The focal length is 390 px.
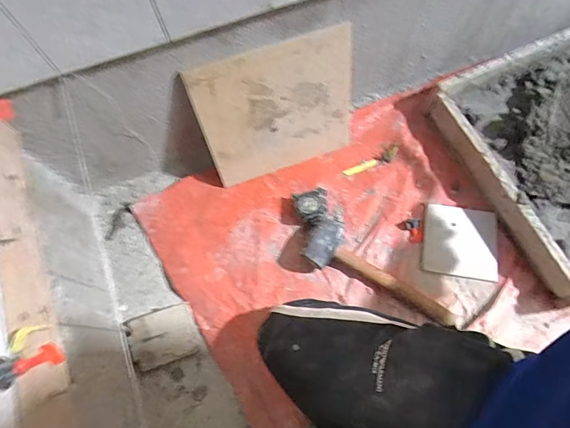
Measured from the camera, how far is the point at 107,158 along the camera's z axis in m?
0.766

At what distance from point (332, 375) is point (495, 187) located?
52.8 centimetres

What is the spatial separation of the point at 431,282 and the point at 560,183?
0.338 meters

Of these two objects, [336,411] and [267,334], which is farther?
[267,334]

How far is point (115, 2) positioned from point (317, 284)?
0.568 m

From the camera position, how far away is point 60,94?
1.906ft

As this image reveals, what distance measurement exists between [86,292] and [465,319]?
697 mm

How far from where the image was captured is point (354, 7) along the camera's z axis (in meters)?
0.636

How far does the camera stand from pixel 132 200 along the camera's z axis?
0.884 meters

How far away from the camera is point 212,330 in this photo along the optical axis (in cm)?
78.0

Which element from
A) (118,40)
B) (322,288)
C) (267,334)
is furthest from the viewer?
(322,288)

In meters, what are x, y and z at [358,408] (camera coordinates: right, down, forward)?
(0.102, 0.271, 0.549)

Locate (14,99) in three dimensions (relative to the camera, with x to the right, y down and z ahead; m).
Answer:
(-0.375, -0.159, 0.561)

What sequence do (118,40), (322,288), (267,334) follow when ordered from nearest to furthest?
1. (118,40)
2. (267,334)
3. (322,288)

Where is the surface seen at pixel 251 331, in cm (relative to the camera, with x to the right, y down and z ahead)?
(-6.3, 22.6, 76.4)

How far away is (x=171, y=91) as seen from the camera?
2.180 feet

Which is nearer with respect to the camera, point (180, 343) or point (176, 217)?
point (180, 343)

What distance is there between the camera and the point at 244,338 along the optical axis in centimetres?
76.2

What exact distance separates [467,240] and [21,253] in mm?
763

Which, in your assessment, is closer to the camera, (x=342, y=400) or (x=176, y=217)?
(x=342, y=400)

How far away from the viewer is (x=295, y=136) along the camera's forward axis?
0.820m

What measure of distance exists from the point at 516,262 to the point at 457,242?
122 millimetres

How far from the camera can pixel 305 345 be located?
2.042 ft
